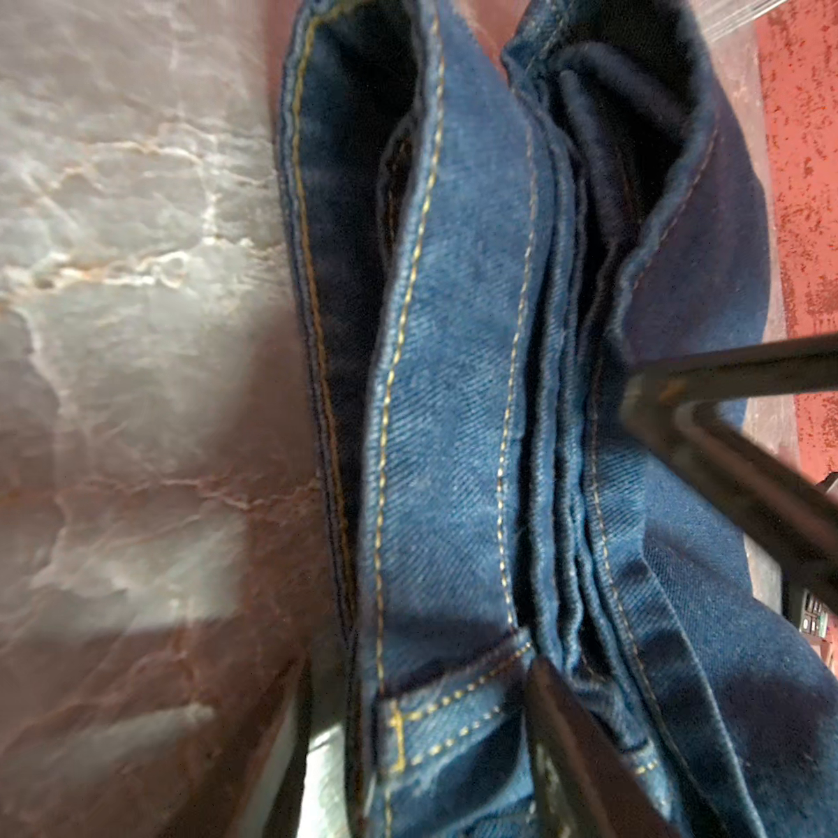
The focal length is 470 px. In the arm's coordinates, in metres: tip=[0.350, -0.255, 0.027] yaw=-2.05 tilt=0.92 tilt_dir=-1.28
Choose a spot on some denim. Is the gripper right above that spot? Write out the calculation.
Denim: pixel (526, 219)
Going straight down, the gripper lands at: (413, 688)
Offset right in the picture ≈ 0.014 m
Offset up in the picture ≈ 0.090 m
Picture right, in the arm's axes = (cos(yaw), sin(yaw)) = (cos(-2.05), sin(-2.05)) = (-0.461, -0.887)
Picture up, in the arm's axes = (-sin(yaw), cos(yaw)) = (0.887, -0.461)
Move = offset right × picture right + offset up × picture up = 0.014 × (-0.461, -0.887) + 0.090 × (0.887, -0.461) = (0.073, -0.054) m
Target = tip + move = (0.350, -0.255) + (0.073, -0.054) = (0.423, -0.309) m
Distance to move = √(0.073² + (-0.054)²) = 0.091 m
Lined up (within 0.02 m)? 0.091 ≥ 0.02, so no
